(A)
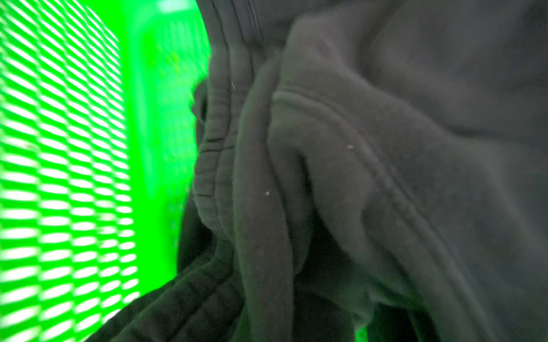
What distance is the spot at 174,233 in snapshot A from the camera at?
147 millimeters.
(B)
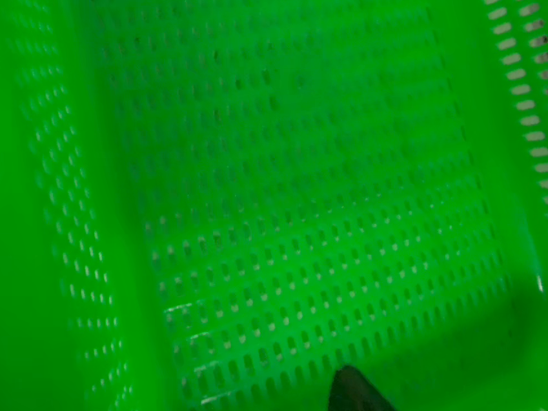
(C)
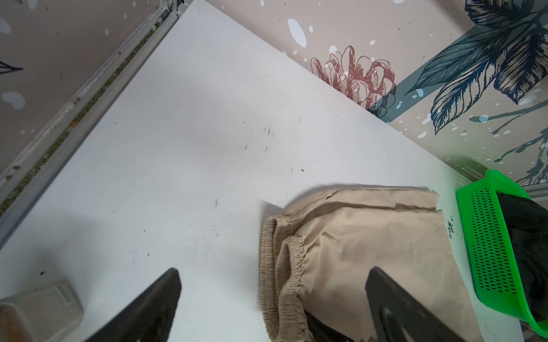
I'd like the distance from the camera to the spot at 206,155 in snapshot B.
171 millimeters.
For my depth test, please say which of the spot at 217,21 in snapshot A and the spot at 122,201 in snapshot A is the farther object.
The spot at 122,201 in snapshot A.
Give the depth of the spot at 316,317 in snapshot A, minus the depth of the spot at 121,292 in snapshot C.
-165 millimeters.
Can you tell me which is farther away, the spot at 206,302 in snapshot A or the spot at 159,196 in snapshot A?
The spot at 159,196 in snapshot A.
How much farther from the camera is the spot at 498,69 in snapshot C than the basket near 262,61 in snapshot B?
232 millimeters.
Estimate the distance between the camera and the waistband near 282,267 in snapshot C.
285 millimeters.
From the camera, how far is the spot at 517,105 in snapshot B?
218 millimeters.
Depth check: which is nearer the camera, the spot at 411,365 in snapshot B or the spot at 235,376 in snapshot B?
The spot at 235,376 in snapshot B.
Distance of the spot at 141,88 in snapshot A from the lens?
165 millimeters.
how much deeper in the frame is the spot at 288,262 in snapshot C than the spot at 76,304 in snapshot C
88 millimeters.
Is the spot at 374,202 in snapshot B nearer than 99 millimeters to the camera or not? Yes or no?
No.
